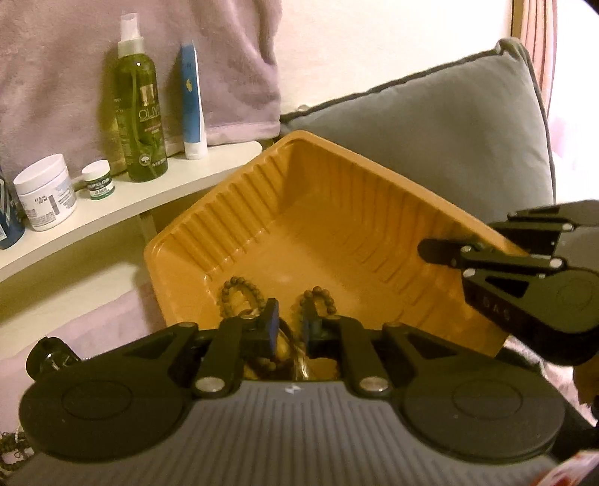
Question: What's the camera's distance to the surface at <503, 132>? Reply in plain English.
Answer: The depth of the surface at <503, 132> is 8.8 in.

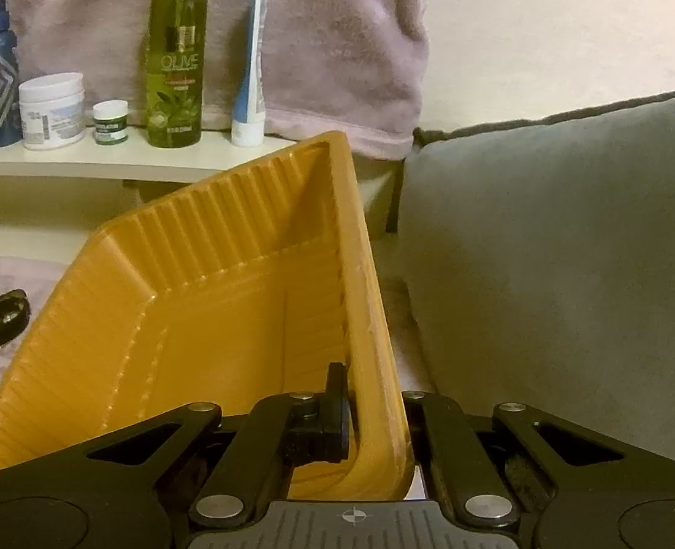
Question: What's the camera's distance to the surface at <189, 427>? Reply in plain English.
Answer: The depth of the surface at <189, 427> is 3.2 in.

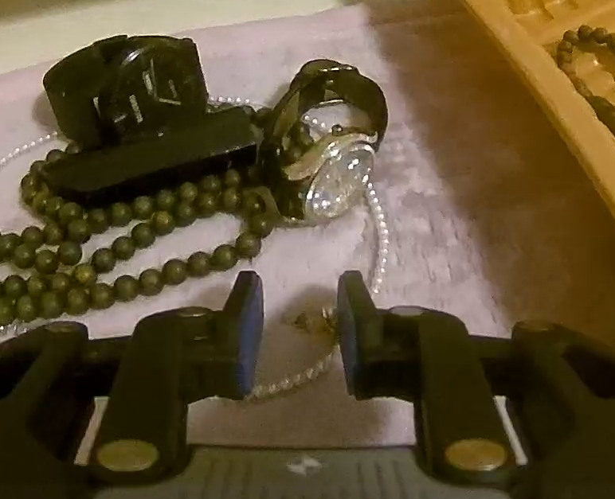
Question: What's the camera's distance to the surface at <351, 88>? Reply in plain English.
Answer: The depth of the surface at <351, 88> is 8.7 in.

